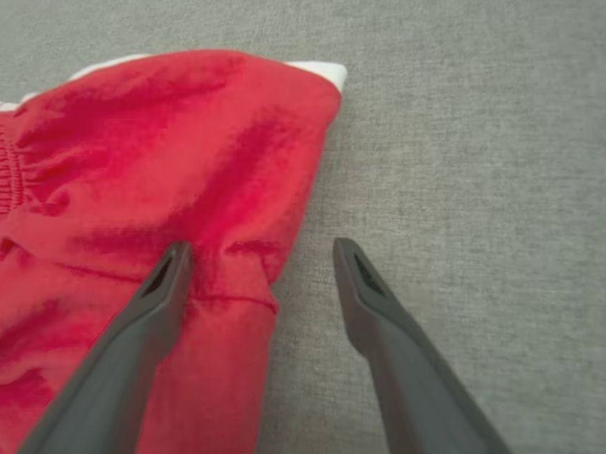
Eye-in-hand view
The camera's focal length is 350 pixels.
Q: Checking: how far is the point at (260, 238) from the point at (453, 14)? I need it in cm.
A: 13.6
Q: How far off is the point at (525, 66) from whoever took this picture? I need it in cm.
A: 14.5
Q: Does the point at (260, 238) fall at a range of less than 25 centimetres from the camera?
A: Yes.
